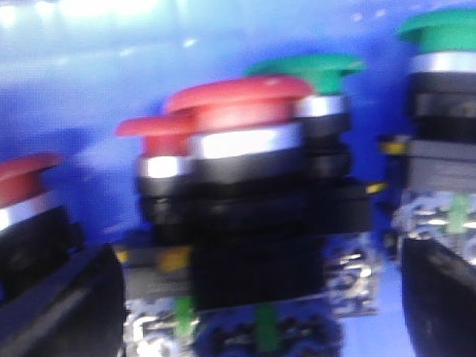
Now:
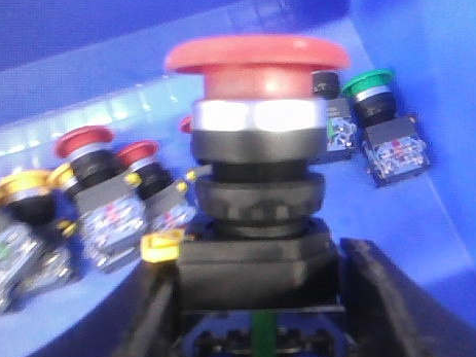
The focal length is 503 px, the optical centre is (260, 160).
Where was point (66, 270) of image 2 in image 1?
out of view
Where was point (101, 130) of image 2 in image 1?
out of view
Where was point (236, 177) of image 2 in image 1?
moved
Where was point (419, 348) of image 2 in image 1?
on the gripper
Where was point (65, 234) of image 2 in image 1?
out of view
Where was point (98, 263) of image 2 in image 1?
out of view
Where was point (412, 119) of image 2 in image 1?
out of view
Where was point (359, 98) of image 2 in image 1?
out of view
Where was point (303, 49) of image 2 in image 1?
moved
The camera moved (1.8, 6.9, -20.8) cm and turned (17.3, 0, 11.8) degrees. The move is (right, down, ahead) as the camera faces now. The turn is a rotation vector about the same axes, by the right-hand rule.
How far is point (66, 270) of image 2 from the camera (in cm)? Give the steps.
Same point in image 1: out of view, so can't triangulate
Depth ≈ 31.7 cm
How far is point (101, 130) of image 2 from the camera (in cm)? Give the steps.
Same point in image 1: out of view, so can't triangulate
Depth ≈ 31.5 cm
